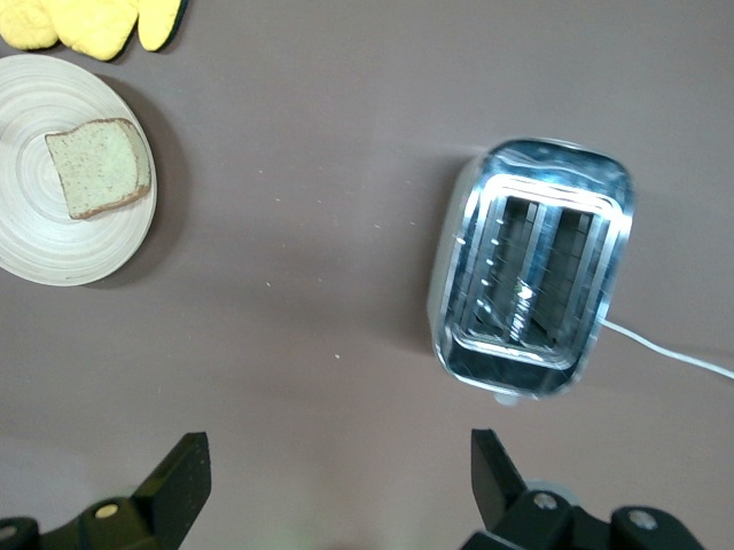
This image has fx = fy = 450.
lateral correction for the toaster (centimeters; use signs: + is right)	+16.7
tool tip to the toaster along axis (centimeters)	25.5
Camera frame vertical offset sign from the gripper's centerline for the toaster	up
